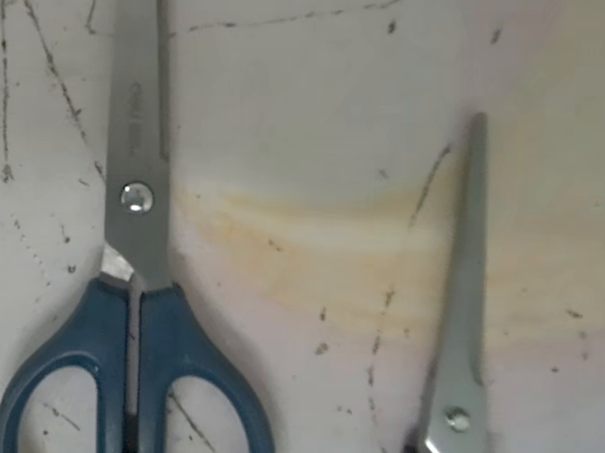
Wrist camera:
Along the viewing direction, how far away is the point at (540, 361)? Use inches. About 6.5 inches.
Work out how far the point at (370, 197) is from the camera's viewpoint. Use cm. About 14.7 centimeters from the camera.
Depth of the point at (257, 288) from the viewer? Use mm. Roughly 149 millimeters from the viewpoint.
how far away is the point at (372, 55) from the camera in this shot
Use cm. Around 13.8 centimeters.
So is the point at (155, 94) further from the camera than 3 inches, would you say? yes
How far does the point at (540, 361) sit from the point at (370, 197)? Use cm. It's about 5.1 centimeters.
